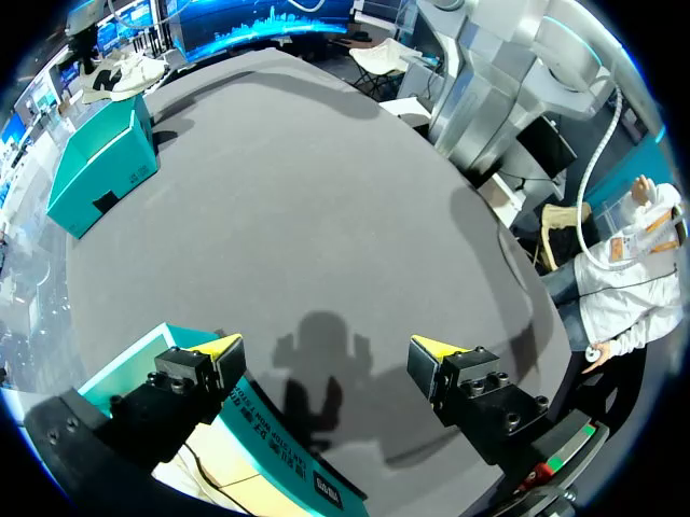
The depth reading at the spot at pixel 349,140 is 46.5 centimetres.
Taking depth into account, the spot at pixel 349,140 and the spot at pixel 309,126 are 10.2 centimetres apart.
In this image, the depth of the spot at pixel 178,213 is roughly 34.6 centimetres.
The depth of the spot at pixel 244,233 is 35.2 centimetres.
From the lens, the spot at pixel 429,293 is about 35.8 centimetres away.
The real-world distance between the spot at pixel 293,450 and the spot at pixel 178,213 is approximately 42.9 centimetres.
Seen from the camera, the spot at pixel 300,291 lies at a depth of 33.1 centimetres.
